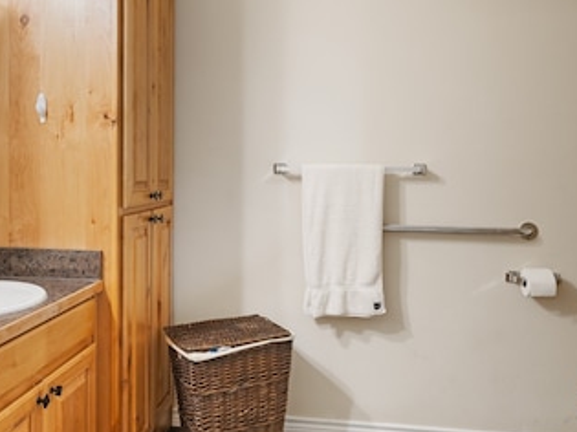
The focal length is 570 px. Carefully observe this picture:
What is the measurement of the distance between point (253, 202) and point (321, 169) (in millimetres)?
352

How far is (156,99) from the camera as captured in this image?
2.22 metres

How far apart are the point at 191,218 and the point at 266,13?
3.21ft

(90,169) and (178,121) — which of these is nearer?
(90,169)

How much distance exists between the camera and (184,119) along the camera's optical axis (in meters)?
2.53

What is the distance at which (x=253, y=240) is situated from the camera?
2.55 m

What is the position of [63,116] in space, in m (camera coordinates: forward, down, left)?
(1.83, -0.34, 0.76)

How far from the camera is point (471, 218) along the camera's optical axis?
249 centimetres

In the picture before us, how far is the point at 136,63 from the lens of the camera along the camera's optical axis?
197 centimetres

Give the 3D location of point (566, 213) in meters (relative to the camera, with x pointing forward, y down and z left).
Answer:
(2.48, -0.02, -1.15)

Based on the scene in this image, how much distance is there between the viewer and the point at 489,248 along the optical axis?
2.50m

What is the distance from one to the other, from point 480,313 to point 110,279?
5.16ft

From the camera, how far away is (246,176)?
2.53 m

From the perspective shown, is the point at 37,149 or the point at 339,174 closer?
the point at 37,149

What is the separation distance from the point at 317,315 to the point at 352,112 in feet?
2.92

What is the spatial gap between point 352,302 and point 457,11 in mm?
1308

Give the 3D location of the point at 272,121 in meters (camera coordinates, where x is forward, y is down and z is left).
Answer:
(2.51, -0.42, 0.08)

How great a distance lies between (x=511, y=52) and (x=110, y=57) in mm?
1653

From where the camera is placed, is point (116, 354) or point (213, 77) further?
point (213, 77)

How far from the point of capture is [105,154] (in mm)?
1822

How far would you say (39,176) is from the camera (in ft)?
6.07
